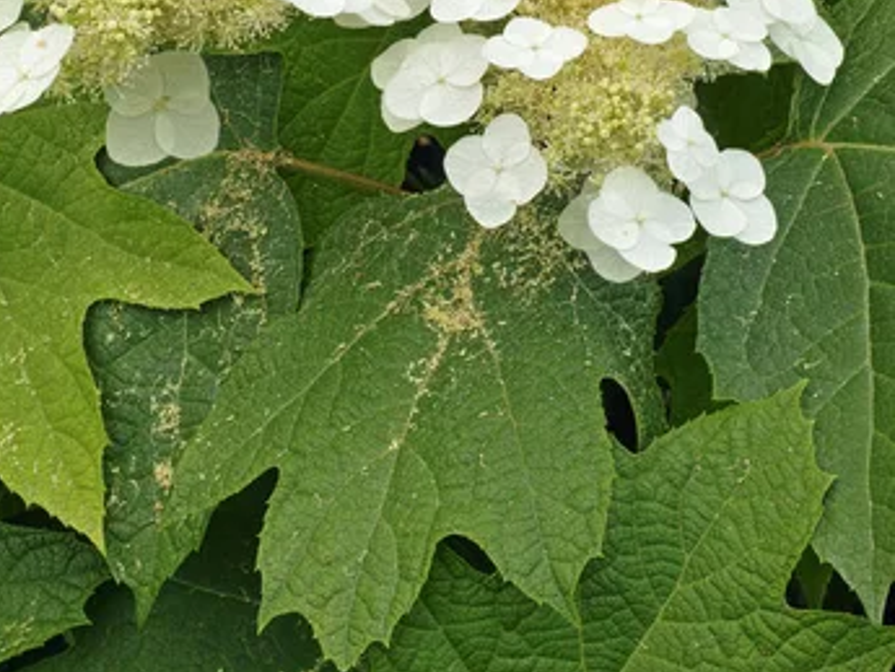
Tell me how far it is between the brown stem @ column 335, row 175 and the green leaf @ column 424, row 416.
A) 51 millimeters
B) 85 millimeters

B

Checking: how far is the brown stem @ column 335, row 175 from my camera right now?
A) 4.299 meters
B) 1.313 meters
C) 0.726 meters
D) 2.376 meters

C

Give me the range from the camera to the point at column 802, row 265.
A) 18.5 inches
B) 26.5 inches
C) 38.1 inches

B

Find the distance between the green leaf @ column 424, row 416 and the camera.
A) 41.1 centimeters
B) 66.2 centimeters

B

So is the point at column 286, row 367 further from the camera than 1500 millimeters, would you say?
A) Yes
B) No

B

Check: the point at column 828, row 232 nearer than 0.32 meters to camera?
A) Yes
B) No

B

